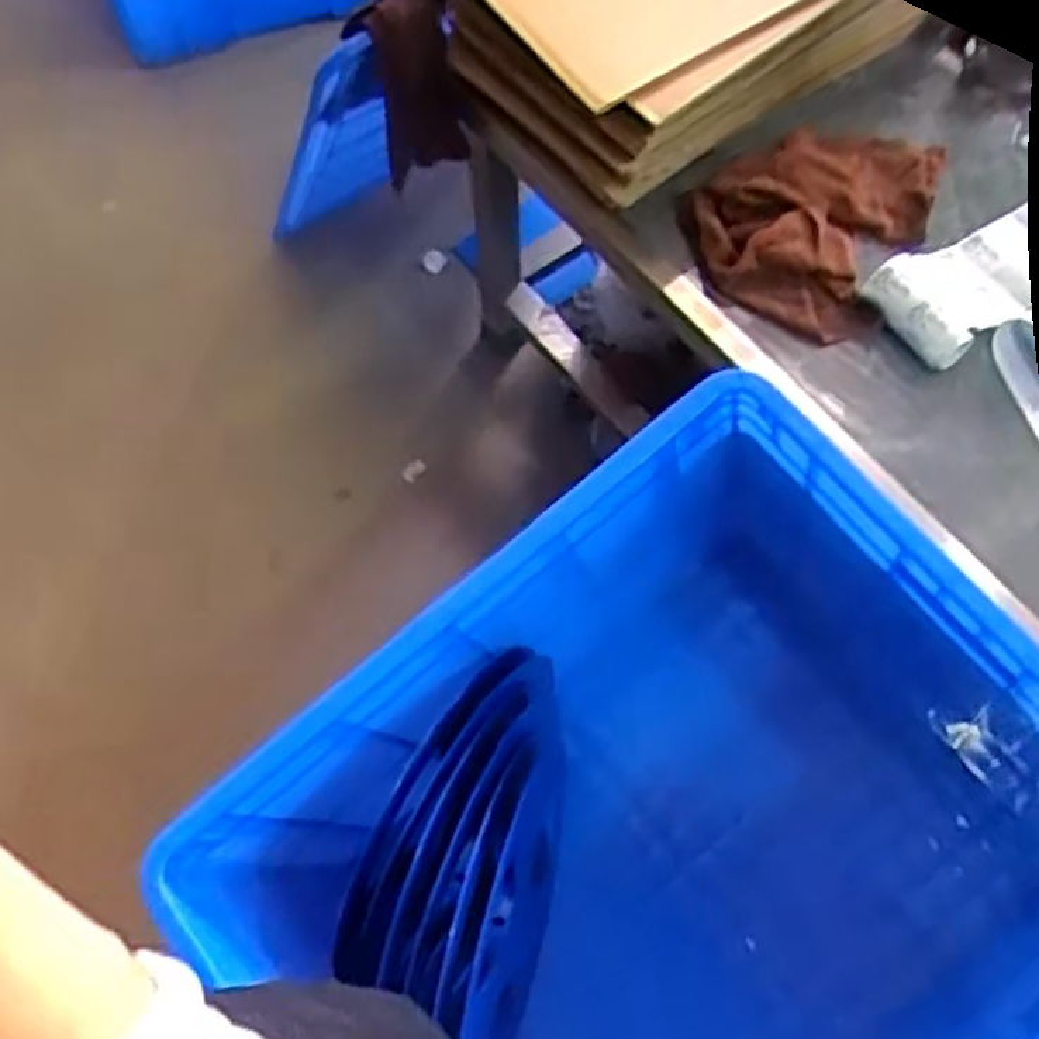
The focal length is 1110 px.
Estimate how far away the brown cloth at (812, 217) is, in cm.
93.2
